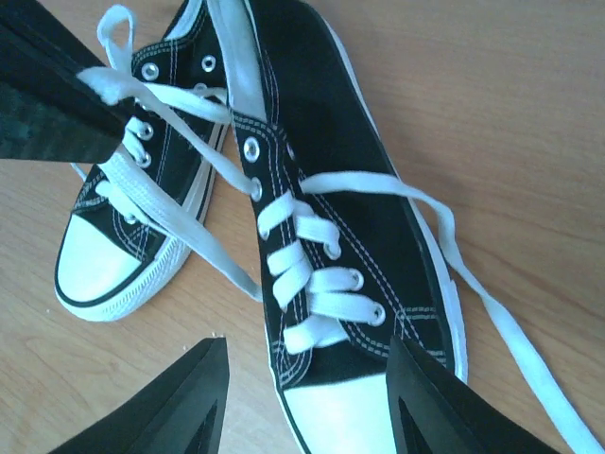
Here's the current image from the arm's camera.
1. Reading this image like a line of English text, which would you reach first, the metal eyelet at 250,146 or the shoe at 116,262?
The shoe.
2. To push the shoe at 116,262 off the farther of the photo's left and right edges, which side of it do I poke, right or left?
Left.
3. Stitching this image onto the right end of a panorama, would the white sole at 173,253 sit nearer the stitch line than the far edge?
Yes.
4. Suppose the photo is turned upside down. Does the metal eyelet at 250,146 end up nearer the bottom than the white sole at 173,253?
Yes.
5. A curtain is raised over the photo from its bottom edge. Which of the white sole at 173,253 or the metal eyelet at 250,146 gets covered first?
The white sole.
